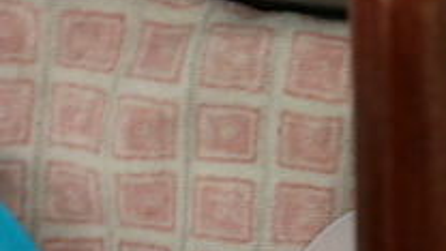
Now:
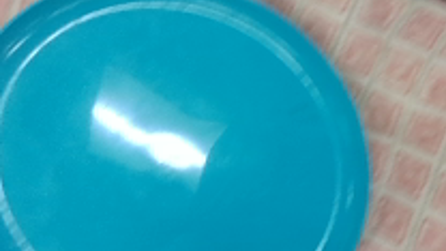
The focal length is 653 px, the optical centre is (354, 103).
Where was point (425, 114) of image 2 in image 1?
[143, 170]
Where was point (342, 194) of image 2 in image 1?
out of view
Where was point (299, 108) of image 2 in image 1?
out of view
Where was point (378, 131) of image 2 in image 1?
[85, 218]
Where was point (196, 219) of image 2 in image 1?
out of view
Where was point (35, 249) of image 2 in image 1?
out of view
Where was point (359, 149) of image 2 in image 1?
out of view
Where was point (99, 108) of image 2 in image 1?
out of view
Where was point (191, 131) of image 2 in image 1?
out of view
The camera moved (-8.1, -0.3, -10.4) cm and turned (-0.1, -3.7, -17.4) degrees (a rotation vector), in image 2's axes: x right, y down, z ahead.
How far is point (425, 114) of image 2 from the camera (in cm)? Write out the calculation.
Same point in image 1: (143, 170)
Lens distortion: small
With the camera's turn undone = (143, 170) rotated by (0.1, 3.7, 17.4) degrees = (178, 109)
Shift in x = 178 - 425 = -247 px
Pixels from centre = 178 - 354 = -176 px
Depth = (focal length * move right - pixels from centre * move ahead) / shift = (653 * (-8.1) - (-176) * (-10.4)) / (-247) = (-5289.3 - 1830.4) / (-247) = -7119.7 / (-247) = 28.8 cm
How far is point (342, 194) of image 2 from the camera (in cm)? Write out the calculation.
Same point in image 1: out of view, so can't triangulate
Depth ~ 29.0 cm
